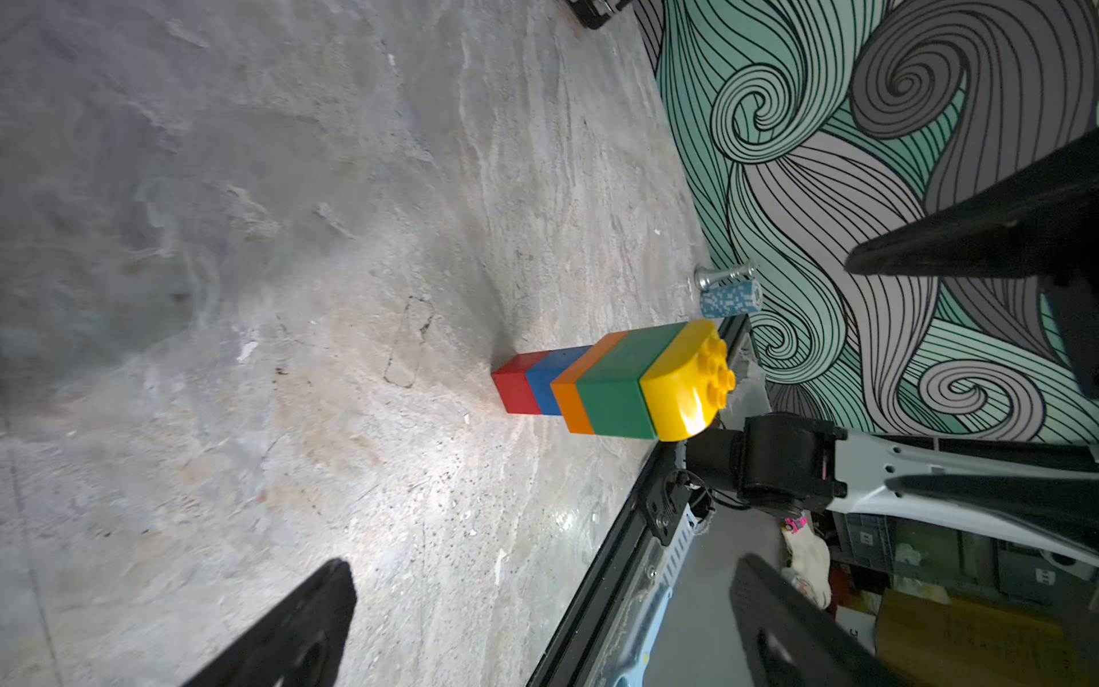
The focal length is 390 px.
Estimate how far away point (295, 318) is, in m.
0.206
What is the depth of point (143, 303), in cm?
16.7
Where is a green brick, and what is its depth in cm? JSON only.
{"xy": [612, 397], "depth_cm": 19.7}
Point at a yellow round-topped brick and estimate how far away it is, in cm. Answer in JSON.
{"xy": [688, 382], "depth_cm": 17.6}
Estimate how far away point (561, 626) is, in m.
0.321
